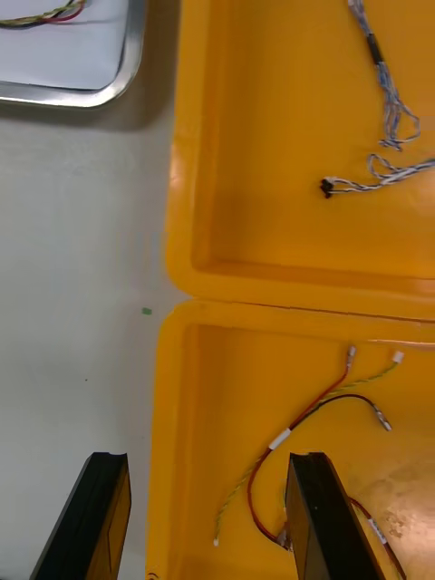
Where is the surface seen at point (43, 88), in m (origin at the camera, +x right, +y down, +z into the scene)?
(-0.126, -0.152, 0.267)

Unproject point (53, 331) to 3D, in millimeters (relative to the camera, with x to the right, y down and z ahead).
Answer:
(-131, 35, 297)

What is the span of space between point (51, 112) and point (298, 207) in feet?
0.669

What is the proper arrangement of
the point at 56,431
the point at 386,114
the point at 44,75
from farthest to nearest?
the point at 56,431 > the point at 44,75 > the point at 386,114

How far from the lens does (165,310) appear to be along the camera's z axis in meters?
0.285

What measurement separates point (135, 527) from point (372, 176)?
0.352m

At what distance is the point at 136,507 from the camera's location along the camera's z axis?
314 mm

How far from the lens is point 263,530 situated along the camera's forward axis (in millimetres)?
299

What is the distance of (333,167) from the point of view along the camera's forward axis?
0.255 m

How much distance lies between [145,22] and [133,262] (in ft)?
0.566

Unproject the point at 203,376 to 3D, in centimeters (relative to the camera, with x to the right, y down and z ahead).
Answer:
(-0.5, 7.0, 28.9)

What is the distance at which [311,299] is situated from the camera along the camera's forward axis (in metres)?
0.208

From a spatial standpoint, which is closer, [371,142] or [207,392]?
[371,142]

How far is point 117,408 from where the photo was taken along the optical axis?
11.82 inches

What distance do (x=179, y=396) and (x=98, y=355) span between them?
3.99 inches

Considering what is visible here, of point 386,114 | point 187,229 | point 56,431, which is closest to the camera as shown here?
point 187,229

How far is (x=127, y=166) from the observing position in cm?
27.4

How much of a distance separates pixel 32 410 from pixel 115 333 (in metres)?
0.107

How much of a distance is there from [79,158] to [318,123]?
181 mm

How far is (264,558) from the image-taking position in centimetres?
30.3

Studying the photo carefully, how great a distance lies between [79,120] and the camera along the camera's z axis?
273 mm

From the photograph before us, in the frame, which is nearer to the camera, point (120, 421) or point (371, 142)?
point (371, 142)
